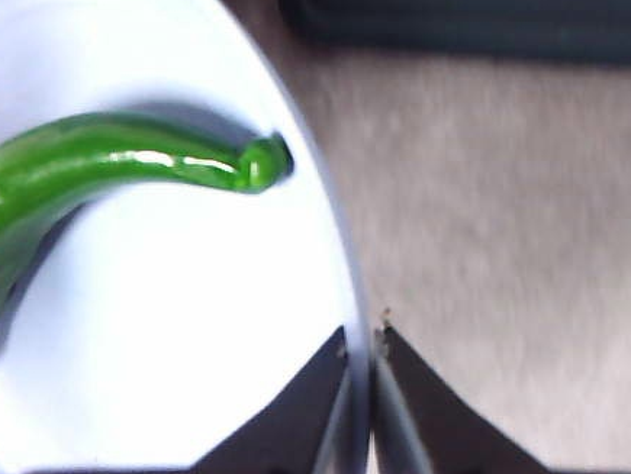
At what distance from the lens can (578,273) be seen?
233 millimetres

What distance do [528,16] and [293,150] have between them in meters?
0.167

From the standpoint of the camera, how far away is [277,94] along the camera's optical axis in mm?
113

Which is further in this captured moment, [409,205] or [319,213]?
[409,205]

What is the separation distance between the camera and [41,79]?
0.179 metres

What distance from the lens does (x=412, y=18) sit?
264 millimetres

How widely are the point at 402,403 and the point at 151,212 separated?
0.101m

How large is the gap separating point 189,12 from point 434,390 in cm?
9.6

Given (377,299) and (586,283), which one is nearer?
(586,283)

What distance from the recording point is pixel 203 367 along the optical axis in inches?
6.85

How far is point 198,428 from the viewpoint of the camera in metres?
0.177

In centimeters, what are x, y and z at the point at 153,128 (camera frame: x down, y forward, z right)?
(-2.5, 15.4, -3.7)

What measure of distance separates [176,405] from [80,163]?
0.225ft

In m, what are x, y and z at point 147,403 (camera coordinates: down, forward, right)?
(0.046, 0.186, -0.046)

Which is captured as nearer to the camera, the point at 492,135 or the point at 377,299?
the point at 492,135

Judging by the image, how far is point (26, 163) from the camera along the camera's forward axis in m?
0.165

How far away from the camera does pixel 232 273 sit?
0.537 feet
